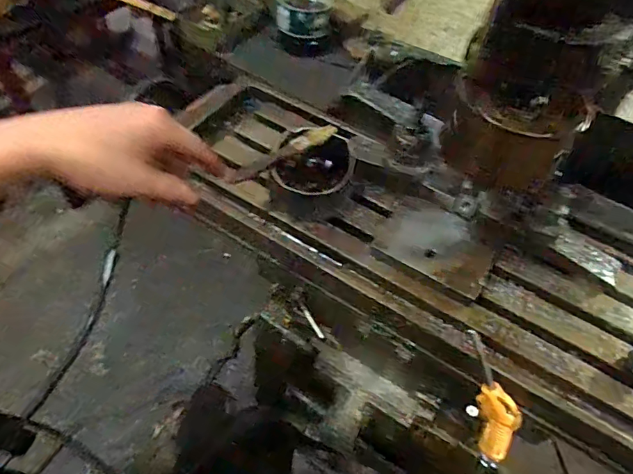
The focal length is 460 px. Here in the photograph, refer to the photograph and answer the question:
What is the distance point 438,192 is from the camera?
0.557m

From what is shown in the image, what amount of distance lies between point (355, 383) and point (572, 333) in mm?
276

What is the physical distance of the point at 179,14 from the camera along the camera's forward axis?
1.466 m

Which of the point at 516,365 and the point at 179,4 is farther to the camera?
the point at 179,4

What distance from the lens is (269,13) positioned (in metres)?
1.506

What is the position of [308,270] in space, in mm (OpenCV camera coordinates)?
(-11, 45, 613)

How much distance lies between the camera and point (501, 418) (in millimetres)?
478

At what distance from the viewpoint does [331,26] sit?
1.526 metres

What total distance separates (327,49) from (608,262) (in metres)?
1.256

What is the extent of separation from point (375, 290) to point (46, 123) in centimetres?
37.7

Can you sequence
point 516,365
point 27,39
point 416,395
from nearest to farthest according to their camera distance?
1. point 516,365
2. point 416,395
3. point 27,39

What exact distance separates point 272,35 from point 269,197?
42.83 inches

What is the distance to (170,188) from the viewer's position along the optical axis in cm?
33.8

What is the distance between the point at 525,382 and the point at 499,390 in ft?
0.132

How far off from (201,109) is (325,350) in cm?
40.6

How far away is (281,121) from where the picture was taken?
75.9cm

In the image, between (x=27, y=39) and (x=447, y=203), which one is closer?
(x=447, y=203)

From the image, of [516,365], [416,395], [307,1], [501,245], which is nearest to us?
[516,365]

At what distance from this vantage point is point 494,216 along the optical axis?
55.3 centimetres

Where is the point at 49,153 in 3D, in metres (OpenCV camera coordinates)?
(-0.164, -0.052, 0.283)

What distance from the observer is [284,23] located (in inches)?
57.86

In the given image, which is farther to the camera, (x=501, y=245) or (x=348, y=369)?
(x=348, y=369)

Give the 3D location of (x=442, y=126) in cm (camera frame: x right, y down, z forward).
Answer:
(14.7, -12.9, 53.8)
